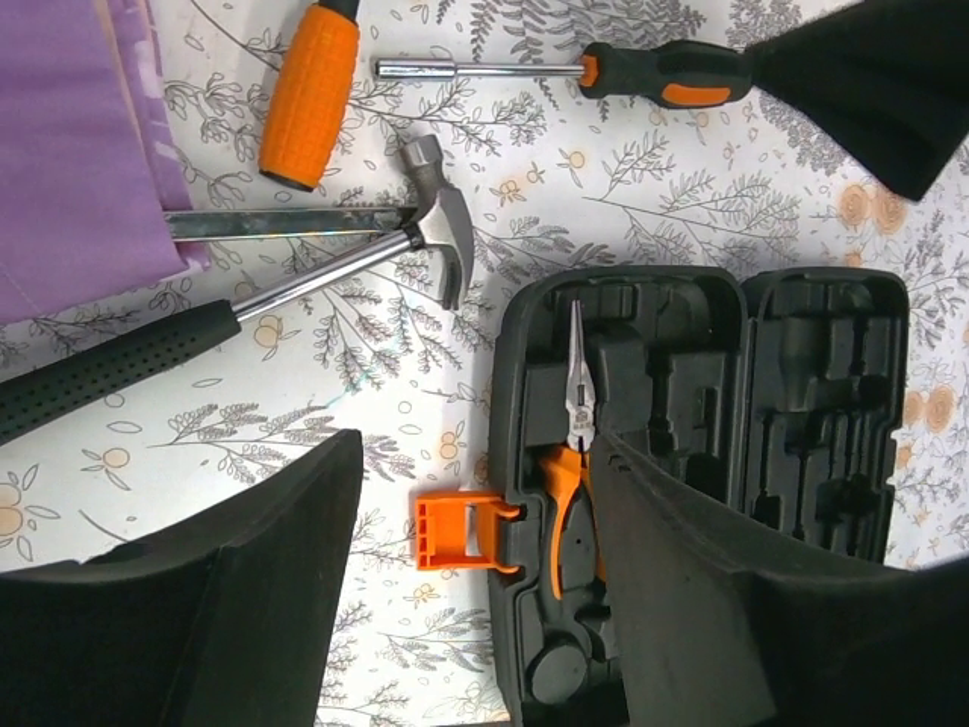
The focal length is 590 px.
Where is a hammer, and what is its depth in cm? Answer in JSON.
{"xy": [38, 397], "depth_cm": 20.1}
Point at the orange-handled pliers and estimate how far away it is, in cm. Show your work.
Pixel: (567, 468)
Endpoints: (555, 597), (579, 301)
Span in the image = sqrt((579 - 555)^2 + (597 - 301)^2) = 297 px
Actual span ≈ 14.7 cm
Depth = focal length * actual span / span in the image = 590 * 14.7 / 297 = 29.2 cm
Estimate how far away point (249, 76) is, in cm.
22.7
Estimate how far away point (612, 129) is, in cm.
30.2
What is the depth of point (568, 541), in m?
0.30
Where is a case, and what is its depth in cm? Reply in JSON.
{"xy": [759, 386], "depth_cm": 33.7}
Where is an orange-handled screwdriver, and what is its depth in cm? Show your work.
Pixel: (308, 106)
Endpoints: (279, 80), (347, 101)
Span in the image = sqrt((347 - 279)^2 + (101 - 80)^2) = 71 px
Actual span ≈ 2.5 cm
Depth = focal length * actual span / span in the image = 590 * 2.5 / 71 = 20.8 cm
